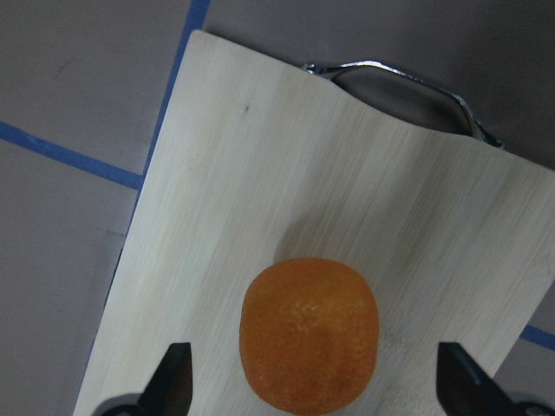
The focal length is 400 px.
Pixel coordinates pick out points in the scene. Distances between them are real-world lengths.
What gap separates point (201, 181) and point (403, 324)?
150 millimetres

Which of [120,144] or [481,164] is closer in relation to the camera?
[481,164]

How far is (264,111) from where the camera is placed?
227 millimetres

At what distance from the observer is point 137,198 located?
10.10 inches

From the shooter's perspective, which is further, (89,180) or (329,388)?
(89,180)

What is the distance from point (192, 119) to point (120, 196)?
7.3 cm

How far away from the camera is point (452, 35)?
8.50 inches

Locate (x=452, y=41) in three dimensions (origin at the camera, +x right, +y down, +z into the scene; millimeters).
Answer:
(93, -91, 216)

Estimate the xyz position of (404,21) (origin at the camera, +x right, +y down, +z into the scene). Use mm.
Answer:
(67, -102, 217)

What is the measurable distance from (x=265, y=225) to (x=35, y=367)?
20.8cm

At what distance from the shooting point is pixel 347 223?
0.23 m

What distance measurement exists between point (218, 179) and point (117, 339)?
0.13 meters

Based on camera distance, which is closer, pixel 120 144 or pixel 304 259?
pixel 304 259

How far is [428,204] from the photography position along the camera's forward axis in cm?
22.8

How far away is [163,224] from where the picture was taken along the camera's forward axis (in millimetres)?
247

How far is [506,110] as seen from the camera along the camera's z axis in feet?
0.72

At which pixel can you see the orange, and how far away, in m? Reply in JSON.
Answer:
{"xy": [310, 333], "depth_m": 0.178}

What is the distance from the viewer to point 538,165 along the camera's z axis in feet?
0.72
